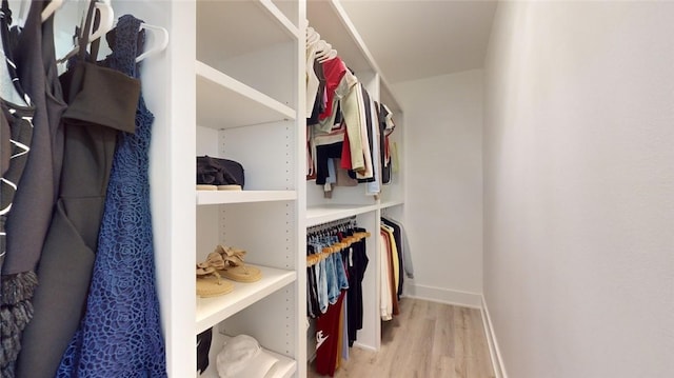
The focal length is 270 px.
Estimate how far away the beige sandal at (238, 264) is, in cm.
87.8
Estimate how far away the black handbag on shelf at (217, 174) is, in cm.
86.7
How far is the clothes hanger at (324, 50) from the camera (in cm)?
133.7
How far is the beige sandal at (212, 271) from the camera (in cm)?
82.0
